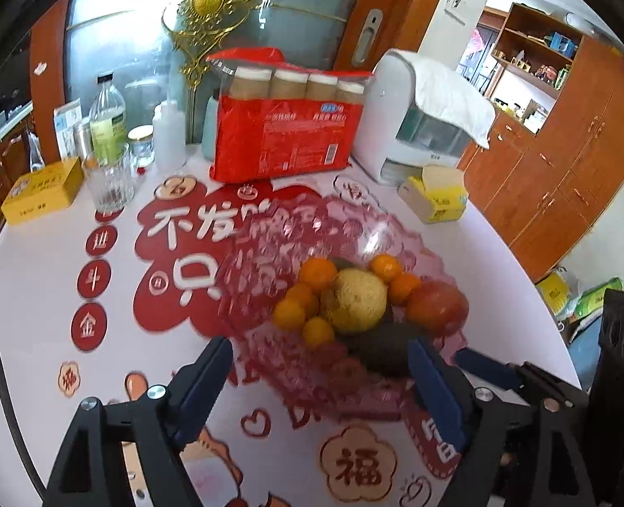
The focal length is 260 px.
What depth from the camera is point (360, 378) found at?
0.696 feet

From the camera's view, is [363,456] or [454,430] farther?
[363,456]

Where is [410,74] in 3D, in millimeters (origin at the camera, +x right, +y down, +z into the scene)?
(168, -318, 359)

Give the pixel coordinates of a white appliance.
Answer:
(416, 109)

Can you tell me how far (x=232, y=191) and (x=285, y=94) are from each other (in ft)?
0.598

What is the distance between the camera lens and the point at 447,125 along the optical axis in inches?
18.28

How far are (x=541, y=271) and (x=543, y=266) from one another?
4.0 cm

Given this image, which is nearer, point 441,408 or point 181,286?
point 441,408

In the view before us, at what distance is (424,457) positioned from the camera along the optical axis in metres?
0.205

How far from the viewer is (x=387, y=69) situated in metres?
0.410

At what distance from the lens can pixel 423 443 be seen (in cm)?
21.7

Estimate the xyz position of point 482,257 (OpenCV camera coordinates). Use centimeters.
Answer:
(37.1, 0.4, 48.6)

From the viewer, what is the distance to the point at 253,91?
32.1cm

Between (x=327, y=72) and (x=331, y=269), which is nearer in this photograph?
(x=331, y=269)

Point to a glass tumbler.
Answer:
(112,181)

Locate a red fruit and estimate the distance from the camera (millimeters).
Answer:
(438, 305), 230 millimeters

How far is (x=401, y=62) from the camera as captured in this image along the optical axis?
0.370 m

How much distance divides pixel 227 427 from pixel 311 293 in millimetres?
163

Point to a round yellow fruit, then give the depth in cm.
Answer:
(352, 301), 24.0 cm

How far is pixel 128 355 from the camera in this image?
0.685 ft

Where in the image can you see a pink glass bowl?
(271,254)

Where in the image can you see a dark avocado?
(379, 349)

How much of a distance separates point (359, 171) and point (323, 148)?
130 millimetres
